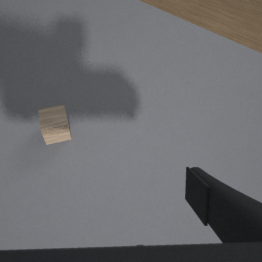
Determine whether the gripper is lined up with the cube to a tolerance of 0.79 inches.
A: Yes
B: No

B

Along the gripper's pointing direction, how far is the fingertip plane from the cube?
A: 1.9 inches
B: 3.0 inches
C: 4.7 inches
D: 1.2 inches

C

